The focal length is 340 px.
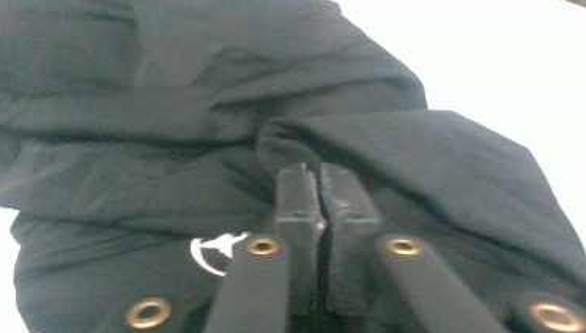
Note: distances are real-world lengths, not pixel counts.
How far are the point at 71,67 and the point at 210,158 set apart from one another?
0.107 m

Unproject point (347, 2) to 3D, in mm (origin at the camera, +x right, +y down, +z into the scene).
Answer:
(41, -123, 262)

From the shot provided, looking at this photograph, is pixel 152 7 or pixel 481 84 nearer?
pixel 152 7

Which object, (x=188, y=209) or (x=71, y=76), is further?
(x=71, y=76)

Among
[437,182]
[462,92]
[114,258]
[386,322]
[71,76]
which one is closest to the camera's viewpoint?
[386,322]

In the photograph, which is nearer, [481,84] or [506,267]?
[506,267]

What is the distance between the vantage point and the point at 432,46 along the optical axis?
0.250 metres

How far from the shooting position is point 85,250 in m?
0.096

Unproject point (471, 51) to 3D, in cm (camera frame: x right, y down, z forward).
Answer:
(12.9, -8.3, 25.5)

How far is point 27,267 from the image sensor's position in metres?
0.095

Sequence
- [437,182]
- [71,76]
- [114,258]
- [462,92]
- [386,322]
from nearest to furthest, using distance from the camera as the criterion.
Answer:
[386,322] → [114,258] → [437,182] → [71,76] → [462,92]

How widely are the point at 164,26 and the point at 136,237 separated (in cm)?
12.4

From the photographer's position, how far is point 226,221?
0.324ft

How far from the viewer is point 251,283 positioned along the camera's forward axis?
0.059m

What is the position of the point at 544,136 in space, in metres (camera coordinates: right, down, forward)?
(0.156, -0.018, 0.219)

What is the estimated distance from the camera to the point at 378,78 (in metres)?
0.160

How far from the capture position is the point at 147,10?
18.1 centimetres

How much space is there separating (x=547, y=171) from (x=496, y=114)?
44mm

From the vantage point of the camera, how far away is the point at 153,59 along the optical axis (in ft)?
0.555

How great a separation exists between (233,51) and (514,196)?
0.135 meters

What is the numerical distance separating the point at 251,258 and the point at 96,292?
54 millimetres

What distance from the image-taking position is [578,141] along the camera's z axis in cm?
22.2
